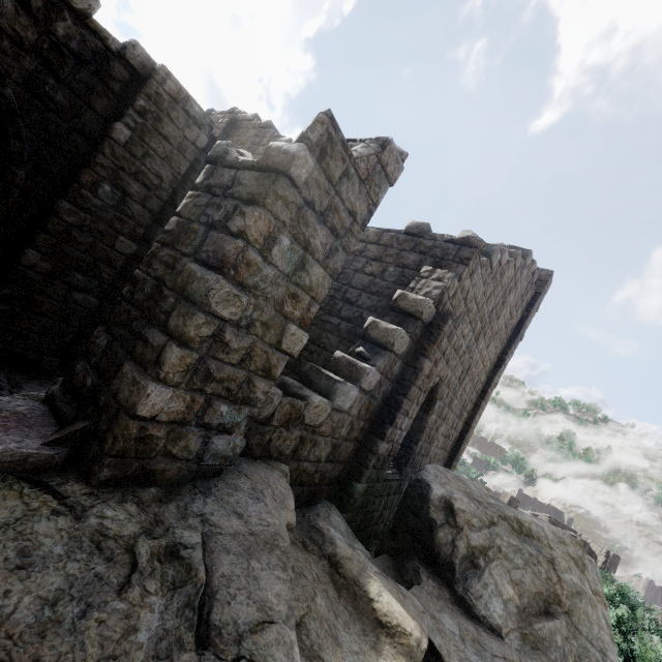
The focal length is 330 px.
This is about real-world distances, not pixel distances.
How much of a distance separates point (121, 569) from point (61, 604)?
0.34 m

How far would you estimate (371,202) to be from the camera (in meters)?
3.78

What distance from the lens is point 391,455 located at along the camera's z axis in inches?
304

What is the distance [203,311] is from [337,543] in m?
3.28

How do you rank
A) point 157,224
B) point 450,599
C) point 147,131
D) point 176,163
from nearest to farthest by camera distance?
point 450,599 → point 147,131 → point 176,163 → point 157,224

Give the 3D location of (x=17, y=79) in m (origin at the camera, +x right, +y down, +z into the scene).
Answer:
(-4.73, -3.80, 4.99)

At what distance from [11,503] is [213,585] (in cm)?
139

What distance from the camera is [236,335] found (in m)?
3.02

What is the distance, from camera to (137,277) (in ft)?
10.9

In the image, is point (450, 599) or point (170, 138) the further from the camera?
point (170, 138)

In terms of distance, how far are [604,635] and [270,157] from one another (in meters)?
11.9

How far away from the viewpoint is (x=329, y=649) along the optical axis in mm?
2732

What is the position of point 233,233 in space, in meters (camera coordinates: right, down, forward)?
(-0.84, -0.84, 2.83)

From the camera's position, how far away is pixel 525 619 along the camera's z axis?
6211 millimetres

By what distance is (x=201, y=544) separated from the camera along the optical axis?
2471mm

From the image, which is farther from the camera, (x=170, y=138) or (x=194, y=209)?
(x=170, y=138)

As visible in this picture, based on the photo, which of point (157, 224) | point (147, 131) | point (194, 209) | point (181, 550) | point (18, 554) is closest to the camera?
point (18, 554)

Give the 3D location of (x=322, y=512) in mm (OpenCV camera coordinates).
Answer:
(-150, 3087, 5629)

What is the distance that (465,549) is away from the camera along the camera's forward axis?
245 inches

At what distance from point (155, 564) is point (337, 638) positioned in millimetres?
1811

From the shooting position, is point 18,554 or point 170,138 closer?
point 18,554

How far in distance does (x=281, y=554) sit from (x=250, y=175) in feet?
11.1

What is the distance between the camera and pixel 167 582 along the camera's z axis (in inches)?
82.7
